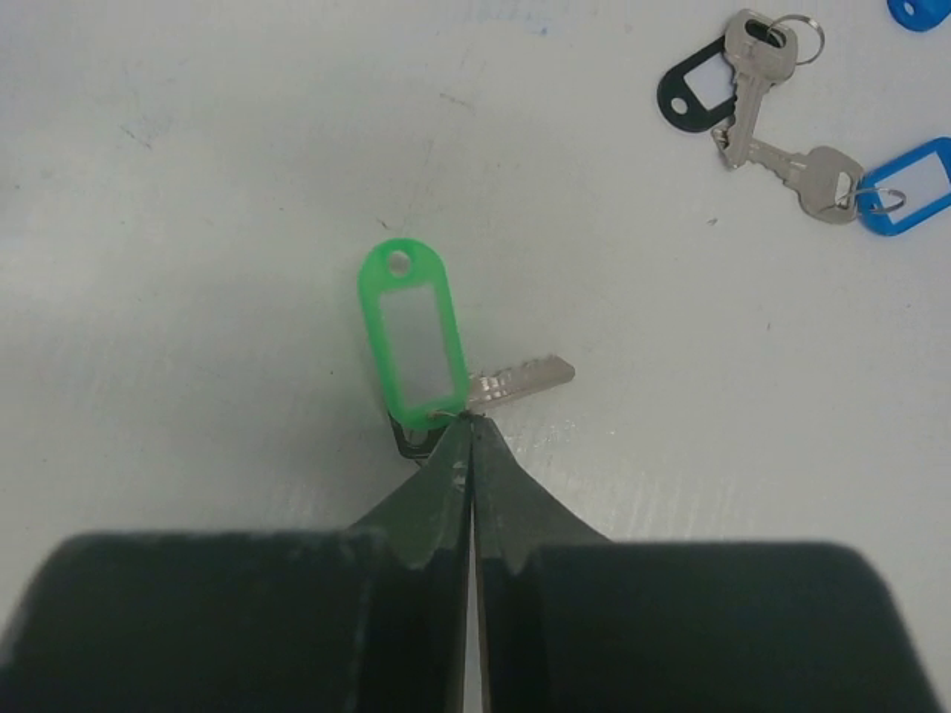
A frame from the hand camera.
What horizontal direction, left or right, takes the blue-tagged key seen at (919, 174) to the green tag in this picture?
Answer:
left
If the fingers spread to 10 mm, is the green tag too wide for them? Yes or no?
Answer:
yes
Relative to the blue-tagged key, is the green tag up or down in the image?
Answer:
down
